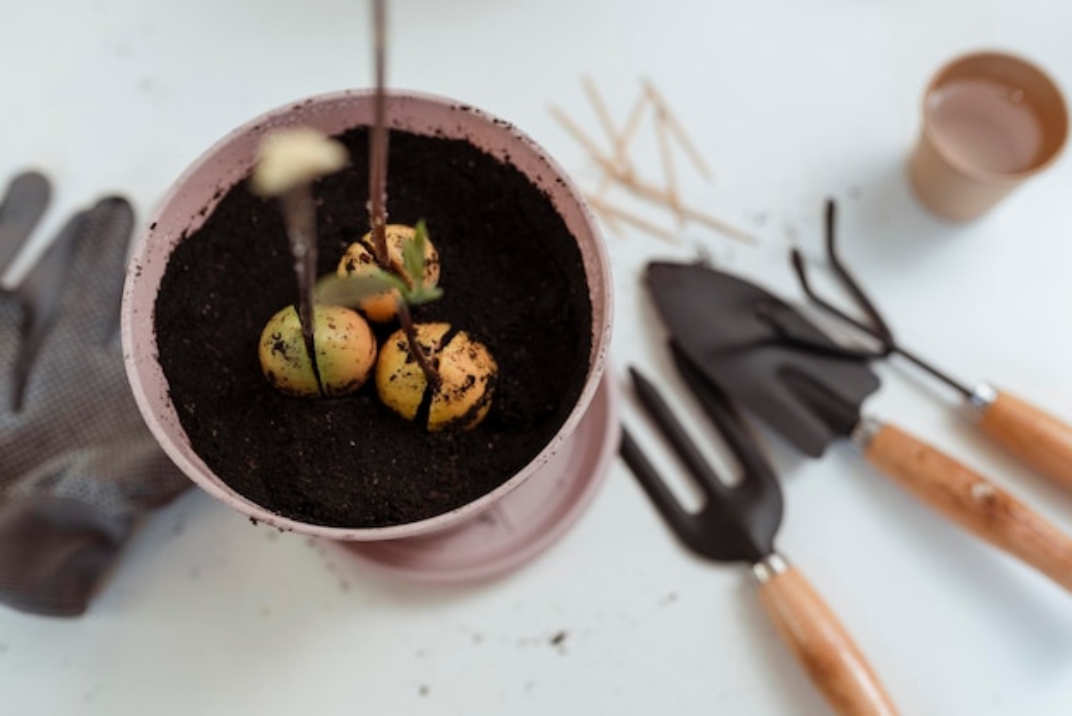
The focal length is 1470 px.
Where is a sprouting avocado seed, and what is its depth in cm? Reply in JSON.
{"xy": [452, 377], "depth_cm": 44.0}
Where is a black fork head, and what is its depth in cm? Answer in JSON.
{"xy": [723, 502], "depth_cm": 54.5}
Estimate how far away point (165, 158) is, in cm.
59.2
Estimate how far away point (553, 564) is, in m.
0.542
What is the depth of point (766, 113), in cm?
60.5
